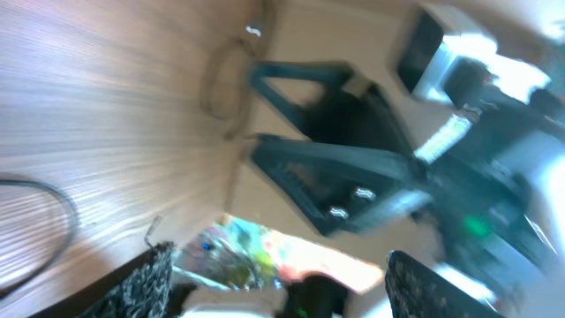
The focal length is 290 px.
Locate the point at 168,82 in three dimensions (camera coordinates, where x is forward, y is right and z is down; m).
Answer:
(0.473, -0.190, -0.128)

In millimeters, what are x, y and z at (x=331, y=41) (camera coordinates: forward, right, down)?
(895, 152, -369)

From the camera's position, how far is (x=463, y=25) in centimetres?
14.1

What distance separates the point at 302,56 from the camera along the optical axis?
91.4cm

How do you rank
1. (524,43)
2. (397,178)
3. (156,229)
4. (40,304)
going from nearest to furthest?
(397,178) → (40,304) → (156,229) → (524,43)

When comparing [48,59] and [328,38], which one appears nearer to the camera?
[48,59]

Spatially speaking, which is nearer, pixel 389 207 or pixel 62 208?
pixel 389 207

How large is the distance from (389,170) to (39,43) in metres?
0.332

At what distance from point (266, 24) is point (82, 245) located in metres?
0.679

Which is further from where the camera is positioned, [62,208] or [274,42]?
[274,42]

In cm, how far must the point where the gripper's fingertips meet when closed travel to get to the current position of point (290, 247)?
250.9

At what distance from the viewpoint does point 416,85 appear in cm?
16.5

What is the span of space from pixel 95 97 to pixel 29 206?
0.463 ft

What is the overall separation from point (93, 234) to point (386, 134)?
1.446 feet

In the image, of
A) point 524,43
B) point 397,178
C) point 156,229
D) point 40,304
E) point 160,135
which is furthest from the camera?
point 524,43

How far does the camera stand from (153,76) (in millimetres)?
433

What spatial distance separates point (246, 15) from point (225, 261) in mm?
2363

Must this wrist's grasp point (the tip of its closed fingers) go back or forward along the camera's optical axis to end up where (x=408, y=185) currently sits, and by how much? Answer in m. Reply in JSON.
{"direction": "forward", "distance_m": 0.044}

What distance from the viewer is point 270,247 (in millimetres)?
2523

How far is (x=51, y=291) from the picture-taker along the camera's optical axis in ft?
1.247

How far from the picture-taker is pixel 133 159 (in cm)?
45.3

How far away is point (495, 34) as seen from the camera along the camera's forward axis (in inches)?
30.34

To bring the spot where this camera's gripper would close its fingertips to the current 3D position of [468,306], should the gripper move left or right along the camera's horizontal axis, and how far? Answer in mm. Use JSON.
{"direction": "right", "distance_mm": 40}

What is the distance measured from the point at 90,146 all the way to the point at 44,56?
12.1 centimetres

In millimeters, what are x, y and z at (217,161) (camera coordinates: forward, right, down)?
(794, -181, 4)

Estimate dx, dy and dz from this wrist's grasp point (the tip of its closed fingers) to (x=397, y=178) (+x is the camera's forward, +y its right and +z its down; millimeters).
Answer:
(44, 57, -24)

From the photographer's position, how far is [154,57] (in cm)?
42.2
